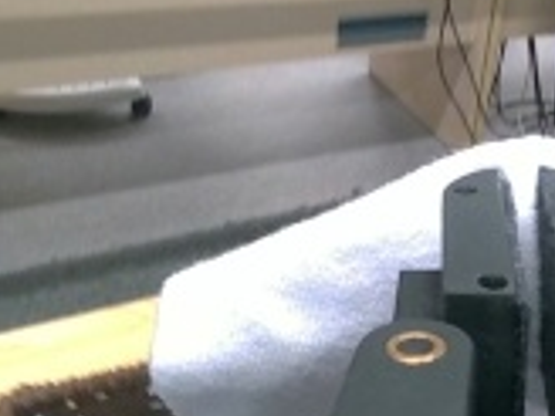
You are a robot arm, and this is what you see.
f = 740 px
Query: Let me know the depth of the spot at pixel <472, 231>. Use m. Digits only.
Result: 0.09
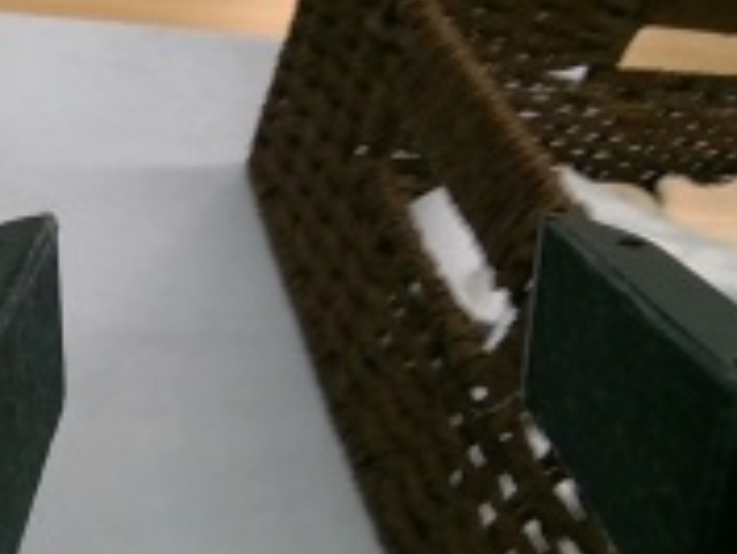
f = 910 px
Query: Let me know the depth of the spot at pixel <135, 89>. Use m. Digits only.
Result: 0.39
